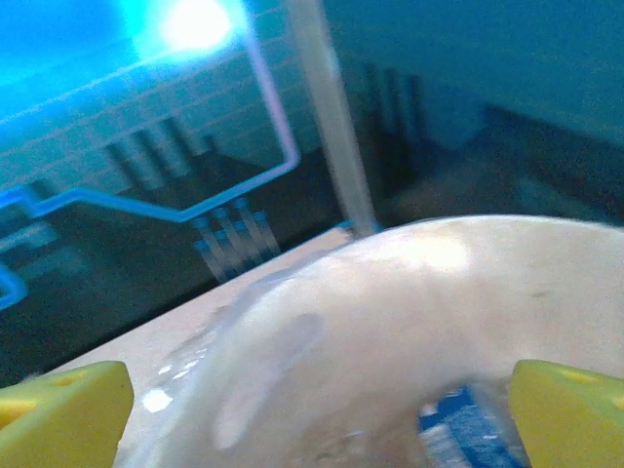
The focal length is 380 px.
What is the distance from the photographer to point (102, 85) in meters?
0.483

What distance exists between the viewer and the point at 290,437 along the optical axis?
0.785 feet

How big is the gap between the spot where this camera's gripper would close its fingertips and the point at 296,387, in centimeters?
15.7

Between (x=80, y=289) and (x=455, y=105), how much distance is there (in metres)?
0.603

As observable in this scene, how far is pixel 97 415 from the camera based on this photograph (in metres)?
0.080

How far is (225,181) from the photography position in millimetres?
611

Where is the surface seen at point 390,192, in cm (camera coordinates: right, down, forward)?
(11.7, -6.9, 57.8)

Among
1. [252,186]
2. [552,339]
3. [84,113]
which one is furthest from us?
[252,186]

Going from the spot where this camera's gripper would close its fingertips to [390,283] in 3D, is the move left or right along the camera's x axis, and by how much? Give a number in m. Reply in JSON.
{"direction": "right", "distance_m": 0.046}

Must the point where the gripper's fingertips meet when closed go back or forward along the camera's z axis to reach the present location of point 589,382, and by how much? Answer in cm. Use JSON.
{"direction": "back", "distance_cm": 1.7}

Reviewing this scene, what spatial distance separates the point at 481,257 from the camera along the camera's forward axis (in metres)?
0.217

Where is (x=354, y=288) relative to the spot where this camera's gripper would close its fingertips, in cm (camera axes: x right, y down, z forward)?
(2.3, -0.5, 13.6)

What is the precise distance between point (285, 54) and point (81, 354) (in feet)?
1.998

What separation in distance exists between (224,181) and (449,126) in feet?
1.206

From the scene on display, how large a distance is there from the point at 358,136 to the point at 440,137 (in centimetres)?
21.4

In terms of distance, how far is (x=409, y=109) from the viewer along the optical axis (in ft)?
1.368

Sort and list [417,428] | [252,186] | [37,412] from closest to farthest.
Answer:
[37,412] → [417,428] → [252,186]

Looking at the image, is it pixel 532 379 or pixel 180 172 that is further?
pixel 180 172

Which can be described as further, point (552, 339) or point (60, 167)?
point (60, 167)

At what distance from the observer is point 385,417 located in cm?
28.4

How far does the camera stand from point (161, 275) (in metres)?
0.652

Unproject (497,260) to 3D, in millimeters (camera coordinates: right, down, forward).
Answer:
(104, 13, 215)

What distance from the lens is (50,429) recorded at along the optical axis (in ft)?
0.217

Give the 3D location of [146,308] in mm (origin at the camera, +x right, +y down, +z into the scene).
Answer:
(-295, 125, 672)

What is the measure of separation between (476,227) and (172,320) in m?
0.579

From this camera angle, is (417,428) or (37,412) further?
(417,428)
